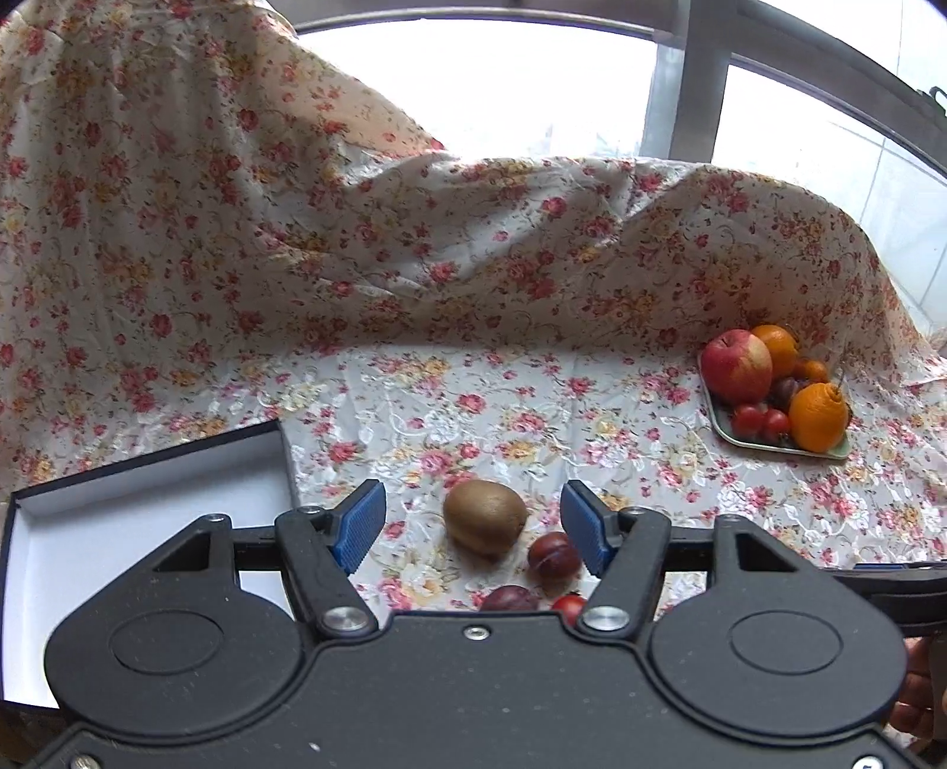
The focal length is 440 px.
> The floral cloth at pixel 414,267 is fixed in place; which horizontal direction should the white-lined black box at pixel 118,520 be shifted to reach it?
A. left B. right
B
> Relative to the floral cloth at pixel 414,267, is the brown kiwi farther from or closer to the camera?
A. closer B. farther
A
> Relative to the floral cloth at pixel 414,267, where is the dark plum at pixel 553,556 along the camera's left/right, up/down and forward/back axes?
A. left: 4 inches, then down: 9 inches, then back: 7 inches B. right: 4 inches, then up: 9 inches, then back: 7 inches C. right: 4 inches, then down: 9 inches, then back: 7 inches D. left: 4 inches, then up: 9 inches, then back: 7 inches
C
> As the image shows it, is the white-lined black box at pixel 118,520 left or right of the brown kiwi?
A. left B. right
A
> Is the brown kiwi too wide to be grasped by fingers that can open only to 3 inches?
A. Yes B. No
B
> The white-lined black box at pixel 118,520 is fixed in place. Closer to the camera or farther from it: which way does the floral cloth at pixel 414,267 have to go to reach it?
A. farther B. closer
B
